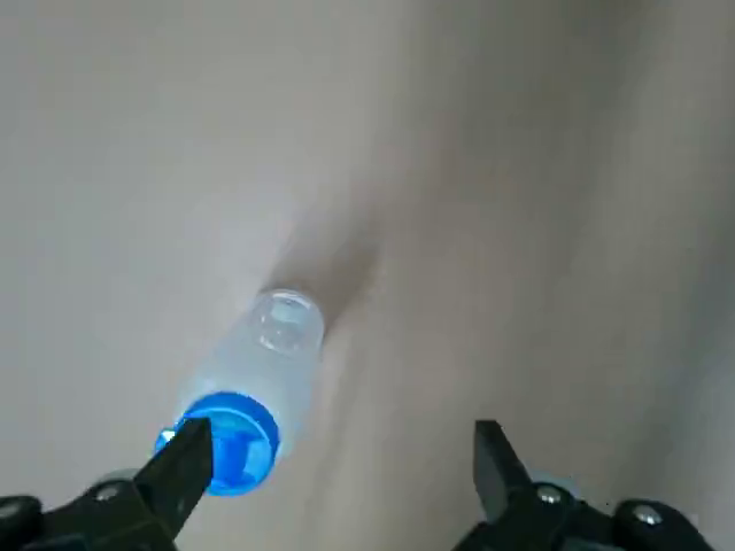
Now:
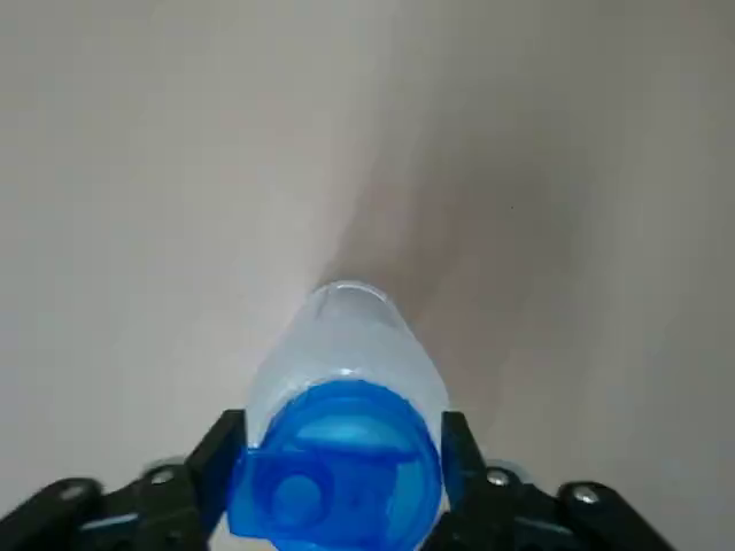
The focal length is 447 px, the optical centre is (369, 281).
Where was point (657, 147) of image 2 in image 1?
[535, 201]
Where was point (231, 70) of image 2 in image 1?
[198, 120]
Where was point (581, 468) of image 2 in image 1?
[460, 439]
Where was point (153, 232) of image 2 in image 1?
[134, 246]
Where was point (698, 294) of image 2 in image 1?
[558, 315]
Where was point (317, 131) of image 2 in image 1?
[266, 174]
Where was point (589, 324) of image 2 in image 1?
[473, 334]
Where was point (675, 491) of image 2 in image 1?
[529, 458]
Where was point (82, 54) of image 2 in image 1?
[75, 100]
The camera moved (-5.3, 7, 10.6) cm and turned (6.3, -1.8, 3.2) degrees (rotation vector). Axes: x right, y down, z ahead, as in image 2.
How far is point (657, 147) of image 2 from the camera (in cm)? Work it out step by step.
Same point in image 1: (535, 201)
Lens distortion: small
With the camera's turn undone = (535, 201) rotated by (-6.3, 1.8, -3.2) degrees = (545, 241)
Shift in x = 545 - 657 = -112 px
Pixels from centre = 545 - 369 = 176 px
Depth = (focal length · move right - pixels from centre · move ahead) / shift = (447 · (-5.3) - 176 · 10.6) / (-112) = (-2369.1 - 1865.6) / (-112) = -4234.7 / (-112) = 37.8 cm
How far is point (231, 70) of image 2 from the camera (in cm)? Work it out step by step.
Same point in image 1: (198, 120)
Lens distortion: small
With the camera's turn undone = (198, 120) rotated by (-6.3, 1.8, -3.2) degrees = (212, 184)
Shift in y = 184 - 70 = 114 px
Pixels from centre = 184 - 281 = -97 px
Depth = (focal length · move down - pixels from centre · move ahead) / shift = (447 · 7 - (-97) · 10.6) / 114 = (3129 - (-1028.2)) / 114 = 4157.2 / 114 = 36.5 cm
